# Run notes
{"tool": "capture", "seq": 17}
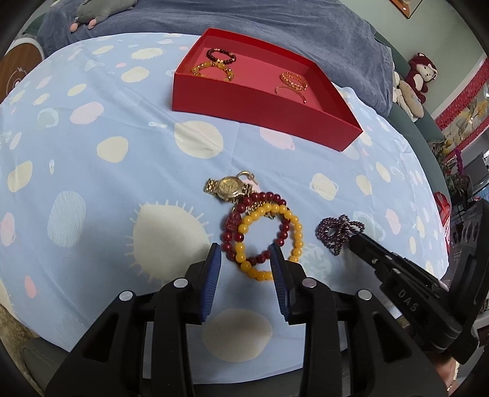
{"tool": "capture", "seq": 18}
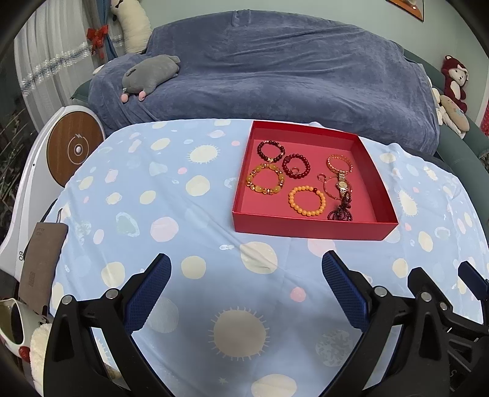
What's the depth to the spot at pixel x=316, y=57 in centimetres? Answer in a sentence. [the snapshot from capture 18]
The spot at pixel x=316, y=57 appears at a camera distance of 88.7 cm.
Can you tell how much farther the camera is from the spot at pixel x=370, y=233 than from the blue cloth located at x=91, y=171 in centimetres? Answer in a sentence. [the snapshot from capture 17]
Relative to the camera, the spot at pixel x=370, y=233 is deeper than the blue cloth located at x=91, y=171 by 7.4 cm.
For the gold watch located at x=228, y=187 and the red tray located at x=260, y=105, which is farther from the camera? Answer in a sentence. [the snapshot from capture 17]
Measured from the camera, the farther of the gold watch located at x=228, y=187 and the red tray located at x=260, y=105 is the red tray.
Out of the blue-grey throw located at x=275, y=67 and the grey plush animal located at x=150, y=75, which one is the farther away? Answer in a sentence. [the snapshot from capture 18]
Of the two, the blue-grey throw located at x=275, y=67 and the grey plush animal located at x=150, y=75, the farther is the blue-grey throw.
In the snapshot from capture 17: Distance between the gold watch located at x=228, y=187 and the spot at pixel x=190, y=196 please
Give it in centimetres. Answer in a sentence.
Taking depth into account, the gold watch located at x=228, y=187 and the spot at pixel x=190, y=196 are 3.2 cm apart.
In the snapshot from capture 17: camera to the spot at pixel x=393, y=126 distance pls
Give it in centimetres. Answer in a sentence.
Relative to the camera, the spot at pixel x=393, y=126 sits at a depth of 51.6 cm.
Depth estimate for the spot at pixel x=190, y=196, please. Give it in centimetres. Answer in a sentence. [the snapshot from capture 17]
In camera coordinates, the spot at pixel x=190, y=196 has a depth of 14.7 cm.
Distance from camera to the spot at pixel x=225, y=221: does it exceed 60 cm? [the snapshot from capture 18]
no
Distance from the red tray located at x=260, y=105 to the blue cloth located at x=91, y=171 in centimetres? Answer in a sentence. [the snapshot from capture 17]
The blue cloth located at x=91, y=171 and the red tray located at x=260, y=105 sit about 17.9 cm from each other.
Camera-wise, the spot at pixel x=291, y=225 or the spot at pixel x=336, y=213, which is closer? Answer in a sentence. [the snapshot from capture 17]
The nearer to the camera, of the spot at pixel x=291, y=225 and the spot at pixel x=336, y=213, is the spot at pixel x=291, y=225.
